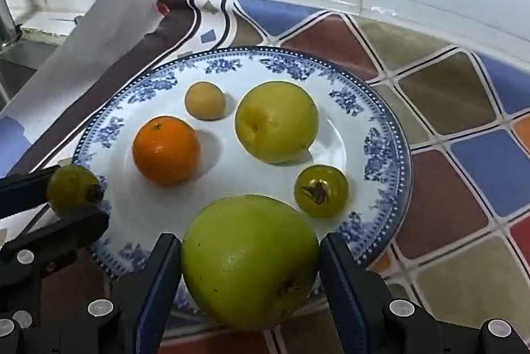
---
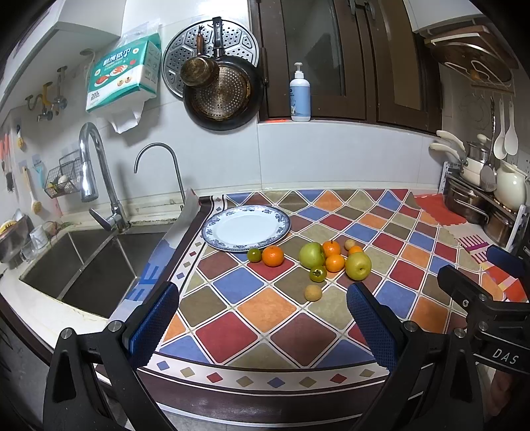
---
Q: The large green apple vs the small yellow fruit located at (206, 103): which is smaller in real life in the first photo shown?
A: the small yellow fruit
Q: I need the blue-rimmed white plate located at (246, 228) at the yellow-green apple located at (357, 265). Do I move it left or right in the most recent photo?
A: right
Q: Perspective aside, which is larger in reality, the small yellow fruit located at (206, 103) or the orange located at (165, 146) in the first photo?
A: the orange
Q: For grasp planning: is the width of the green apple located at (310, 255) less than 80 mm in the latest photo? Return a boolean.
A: true
